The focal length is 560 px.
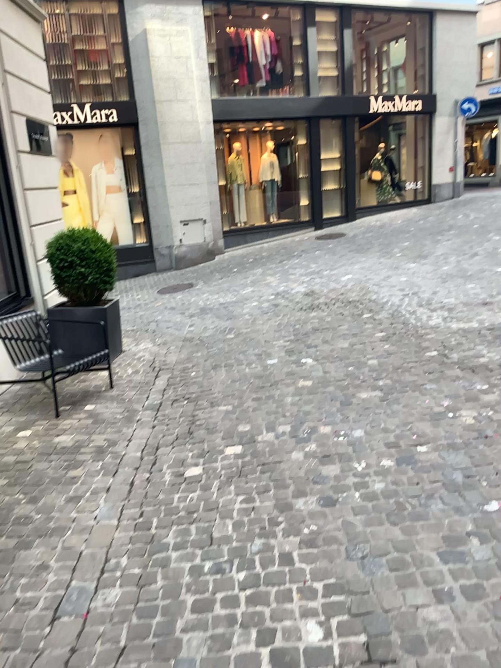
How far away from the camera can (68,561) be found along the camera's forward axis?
8.36 feet

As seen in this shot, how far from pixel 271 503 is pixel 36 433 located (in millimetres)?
2072

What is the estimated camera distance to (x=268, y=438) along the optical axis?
3.56 metres

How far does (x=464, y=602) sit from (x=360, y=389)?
2.30 metres

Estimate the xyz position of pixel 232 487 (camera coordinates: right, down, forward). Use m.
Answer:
(-0.09, 0.87, 3.01)

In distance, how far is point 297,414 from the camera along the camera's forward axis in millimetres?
3881

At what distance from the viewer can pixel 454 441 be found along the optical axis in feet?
10.4

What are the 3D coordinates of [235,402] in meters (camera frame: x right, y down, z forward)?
(-0.11, 0.58, 4.30)

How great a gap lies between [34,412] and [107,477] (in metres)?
1.47

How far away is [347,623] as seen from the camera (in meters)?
1.96

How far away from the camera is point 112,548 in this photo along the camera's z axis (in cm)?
262

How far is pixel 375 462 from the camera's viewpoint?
10.1 feet

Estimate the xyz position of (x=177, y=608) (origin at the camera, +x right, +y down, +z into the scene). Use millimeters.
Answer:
(-278, 1089, 2152)

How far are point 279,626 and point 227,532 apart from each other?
0.66m

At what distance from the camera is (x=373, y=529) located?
2475 mm

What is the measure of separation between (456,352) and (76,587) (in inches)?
139

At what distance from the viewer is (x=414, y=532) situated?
2412 millimetres

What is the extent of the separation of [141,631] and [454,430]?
2111mm
